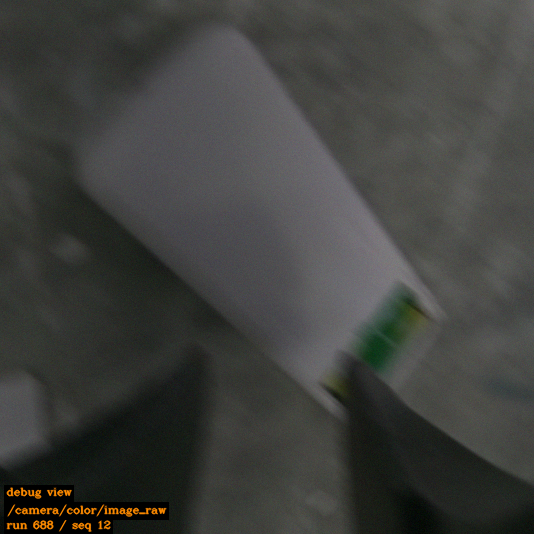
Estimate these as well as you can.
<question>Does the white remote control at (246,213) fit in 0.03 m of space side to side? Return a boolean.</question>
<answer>False</answer>
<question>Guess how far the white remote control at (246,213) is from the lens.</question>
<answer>Approximately 0.164 m.</answer>
